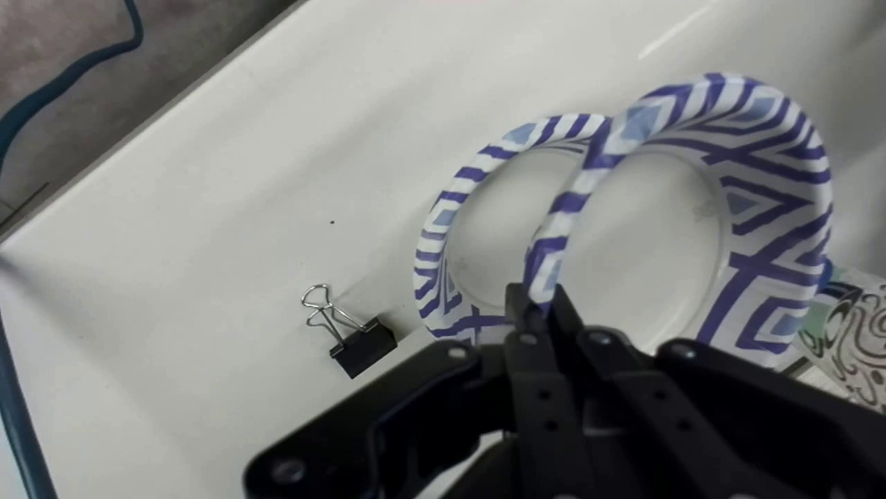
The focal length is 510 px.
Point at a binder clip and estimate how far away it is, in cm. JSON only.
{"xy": [358, 351], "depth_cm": 28.4}
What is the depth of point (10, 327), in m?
0.234
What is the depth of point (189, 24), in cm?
92.5
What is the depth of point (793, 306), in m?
0.207
